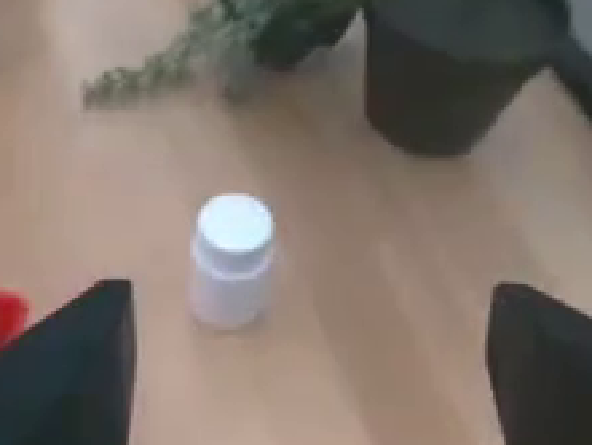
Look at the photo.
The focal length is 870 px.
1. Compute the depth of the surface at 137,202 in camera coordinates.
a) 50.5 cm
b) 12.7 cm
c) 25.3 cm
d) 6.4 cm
a) 50.5 cm
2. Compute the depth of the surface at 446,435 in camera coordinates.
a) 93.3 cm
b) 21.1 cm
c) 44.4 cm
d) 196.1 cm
c) 44.4 cm
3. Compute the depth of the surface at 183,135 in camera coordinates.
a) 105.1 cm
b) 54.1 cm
b) 54.1 cm
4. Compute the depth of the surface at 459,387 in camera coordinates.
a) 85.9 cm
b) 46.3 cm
b) 46.3 cm
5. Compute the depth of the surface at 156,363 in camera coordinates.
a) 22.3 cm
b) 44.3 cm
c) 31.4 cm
b) 44.3 cm
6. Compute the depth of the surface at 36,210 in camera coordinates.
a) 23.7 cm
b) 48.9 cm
b) 48.9 cm
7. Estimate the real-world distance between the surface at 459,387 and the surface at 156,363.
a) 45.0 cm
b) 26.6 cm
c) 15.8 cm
c) 15.8 cm
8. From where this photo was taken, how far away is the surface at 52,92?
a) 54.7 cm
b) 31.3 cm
a) 54.7 cm
